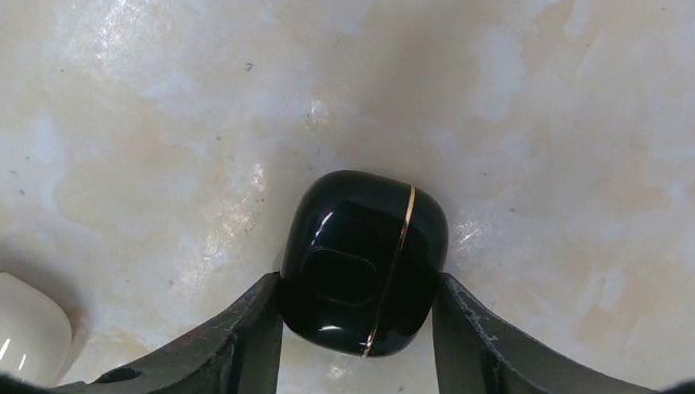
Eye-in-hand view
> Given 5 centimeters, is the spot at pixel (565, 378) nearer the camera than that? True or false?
False.
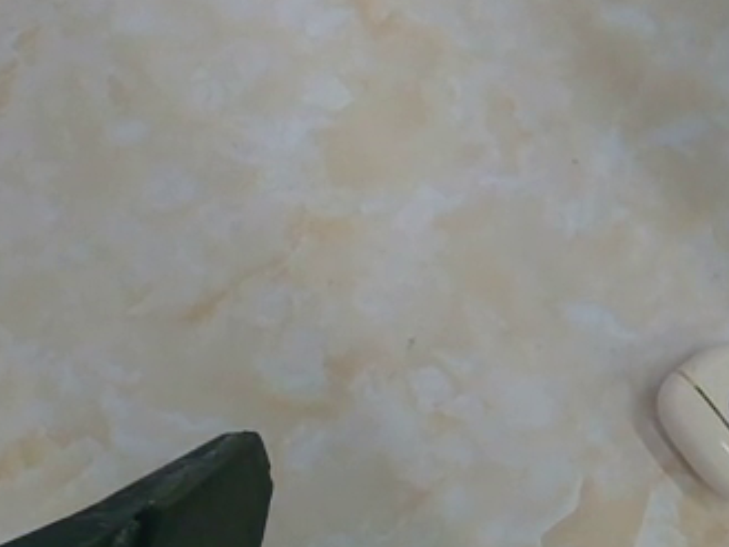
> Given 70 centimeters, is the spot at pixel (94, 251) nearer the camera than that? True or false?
True.
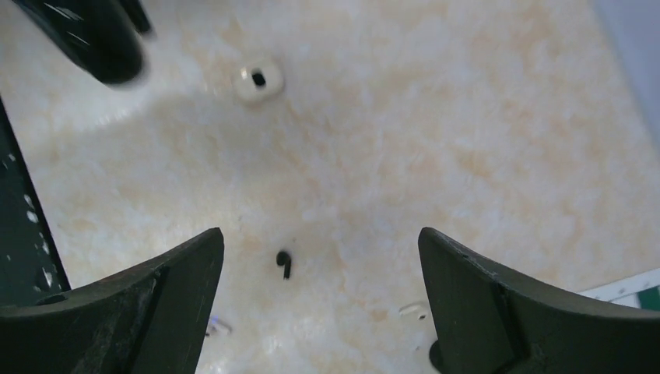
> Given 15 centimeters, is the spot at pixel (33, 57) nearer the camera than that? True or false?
False.
